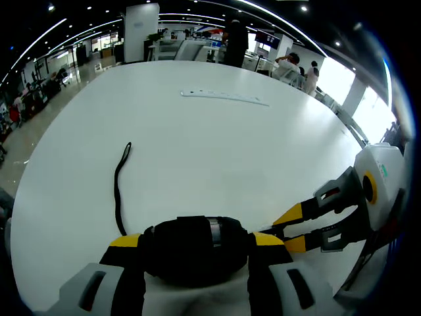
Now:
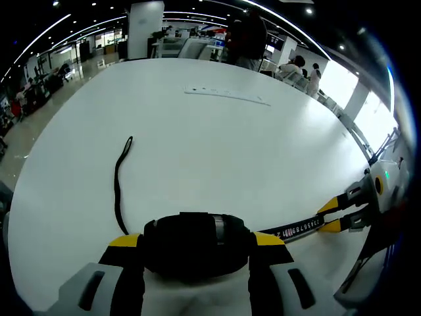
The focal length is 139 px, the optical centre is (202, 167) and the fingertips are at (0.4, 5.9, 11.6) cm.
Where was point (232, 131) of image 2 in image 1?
[231, 133]
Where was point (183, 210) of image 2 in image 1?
[180, 215]
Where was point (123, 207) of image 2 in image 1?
[124, 212]
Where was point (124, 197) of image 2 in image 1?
[124, 203]
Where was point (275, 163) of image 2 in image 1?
[275, 164]
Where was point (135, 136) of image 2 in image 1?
[134, 142]
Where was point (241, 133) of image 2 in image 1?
[240, 136]
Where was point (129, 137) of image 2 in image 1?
[127, 143]
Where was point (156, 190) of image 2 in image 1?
[156, 195]
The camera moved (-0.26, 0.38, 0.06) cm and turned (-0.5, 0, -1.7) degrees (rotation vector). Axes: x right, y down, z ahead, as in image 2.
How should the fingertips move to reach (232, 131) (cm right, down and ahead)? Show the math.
In image 1: (231, 133)
Lens distortion: small
With the camera's turn undone = (231, 133) rotated by (0.5, 0, 1.7) degrees = (232, 133)
Parallax in y = 133 - 131 = 2 px, too small to triangulate
Depth ≈ 27.3 cm
Right of the camera ≈ 6.2 cm
Down from the camera ≈ -7.3 cm
From the fingertips = (right, down, depth) - fingertips = (6.2, -7.3, 27.3) - (0.4, 5.9, 11.6) = (5.8, -13.2, 15.7) cm
If I closed now, would that point be between the fingertips? no
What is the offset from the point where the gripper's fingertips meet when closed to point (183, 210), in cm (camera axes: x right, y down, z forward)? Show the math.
In image 1: (180, 215)
Lens distortion: small
With the camera's turn undone = (180, 215) rotated by (0.5, 0, 1.7) degrees = (179, 213)
Parallax in x = 179 - 183 = -4 px, too small to triangulate
Depth ≈ 16.5 cm
Right of the camera ≈ -2.4 cm
Down from the camera ≈ 5.4 cm
From the fingertips = (right, down, depth) - fingertips = (-2.4, 5.4, 16.5) - (0.4, 5.9, 11.6) = (-2.8, -0.5, 4.9) cm
If I closed now, would that point be between the fingertips? no
